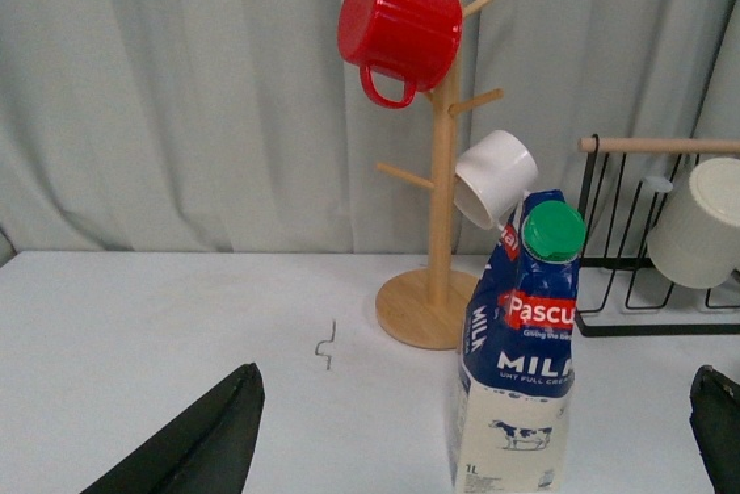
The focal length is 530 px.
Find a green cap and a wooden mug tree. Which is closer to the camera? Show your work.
Green cap: at (555, 230), depth ≈ 26.4 cm
Wooden mug tree: at (421, 304), depth ≈ 52.6 cm
Comparison: 26.4 < 52.6
Closer to the camera: green cap
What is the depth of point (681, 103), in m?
0.528
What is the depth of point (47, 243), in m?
0.622
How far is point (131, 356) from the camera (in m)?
0.477
